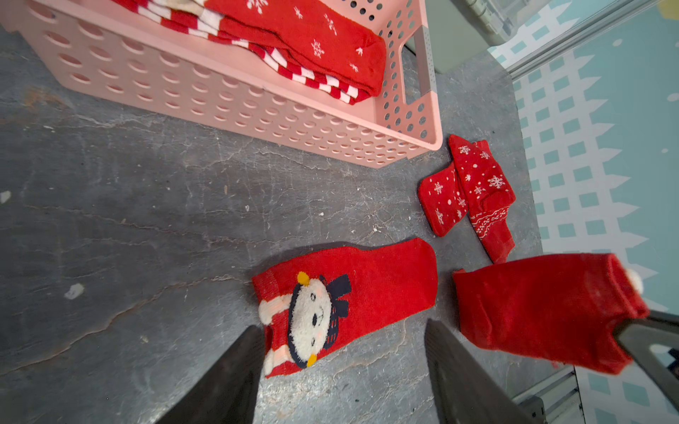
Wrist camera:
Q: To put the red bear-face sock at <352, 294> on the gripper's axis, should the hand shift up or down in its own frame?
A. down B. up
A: A. down
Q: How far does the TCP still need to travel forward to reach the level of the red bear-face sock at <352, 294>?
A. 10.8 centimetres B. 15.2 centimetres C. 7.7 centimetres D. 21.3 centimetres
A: A. 10.8 centimetres
